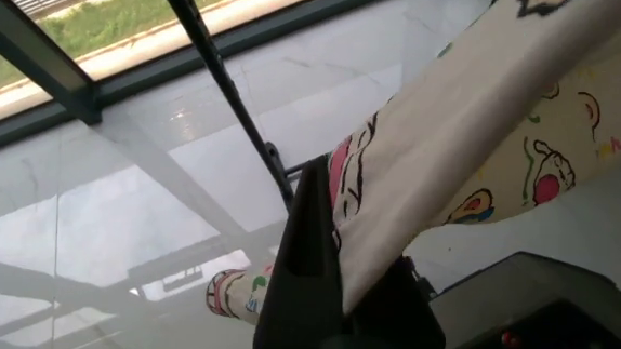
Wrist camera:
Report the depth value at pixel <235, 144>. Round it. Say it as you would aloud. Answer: One hundred four centimetres.
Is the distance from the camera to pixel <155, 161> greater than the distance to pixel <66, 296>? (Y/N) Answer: Y.
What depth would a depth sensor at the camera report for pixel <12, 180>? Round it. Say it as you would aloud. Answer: One hundred five centimetres.
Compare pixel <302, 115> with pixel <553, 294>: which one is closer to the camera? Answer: Pixel <553, 294>.
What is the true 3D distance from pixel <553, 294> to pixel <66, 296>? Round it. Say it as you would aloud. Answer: One hundred seven centimetres.
